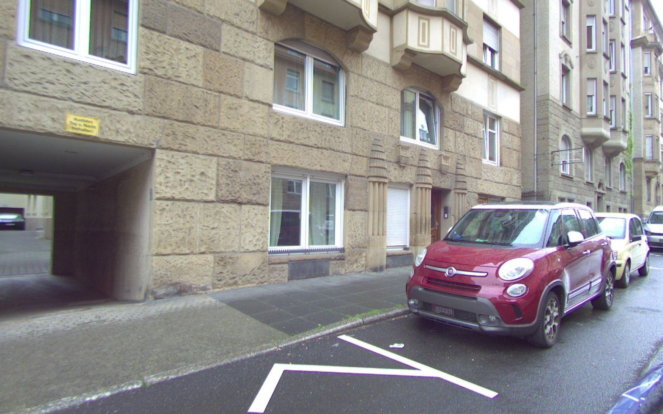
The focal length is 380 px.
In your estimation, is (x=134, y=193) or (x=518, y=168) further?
(x=518, y=168)

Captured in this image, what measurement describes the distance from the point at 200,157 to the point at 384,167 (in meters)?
4.42

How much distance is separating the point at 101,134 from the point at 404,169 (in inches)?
268

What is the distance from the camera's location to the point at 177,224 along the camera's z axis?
6.06 metres

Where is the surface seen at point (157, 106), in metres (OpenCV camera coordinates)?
(-2.71, -1.51, 5.87)

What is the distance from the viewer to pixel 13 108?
15.6ft

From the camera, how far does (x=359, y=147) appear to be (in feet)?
28.6

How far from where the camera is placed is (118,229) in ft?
25.2

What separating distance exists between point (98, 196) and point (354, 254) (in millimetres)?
6622

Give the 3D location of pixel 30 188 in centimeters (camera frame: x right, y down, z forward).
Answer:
(-969, -55, 1215)

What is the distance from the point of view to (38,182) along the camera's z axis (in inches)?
473

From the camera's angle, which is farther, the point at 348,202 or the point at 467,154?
the point at 467,154

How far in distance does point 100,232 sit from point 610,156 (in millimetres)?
27106

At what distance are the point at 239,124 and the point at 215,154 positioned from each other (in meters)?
0.71

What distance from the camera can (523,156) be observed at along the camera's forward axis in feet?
47.9

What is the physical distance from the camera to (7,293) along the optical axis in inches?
335

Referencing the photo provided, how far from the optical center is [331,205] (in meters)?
8.94

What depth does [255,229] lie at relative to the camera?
7008mm

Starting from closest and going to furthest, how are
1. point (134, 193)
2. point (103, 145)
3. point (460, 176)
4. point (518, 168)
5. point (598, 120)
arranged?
1. point (103, 145)
2. point (134, 193)
3. point (460, 176)
4. point (518, 168)
5. point (598, 120)

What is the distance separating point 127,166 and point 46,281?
598 centimetres

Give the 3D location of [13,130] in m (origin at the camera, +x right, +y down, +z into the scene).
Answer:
(-4.24, -0.98, 5.03)

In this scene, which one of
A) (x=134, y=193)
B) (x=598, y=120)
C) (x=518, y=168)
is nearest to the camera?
(x=134, y=193)

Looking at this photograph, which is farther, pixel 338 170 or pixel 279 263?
pixel 338 170
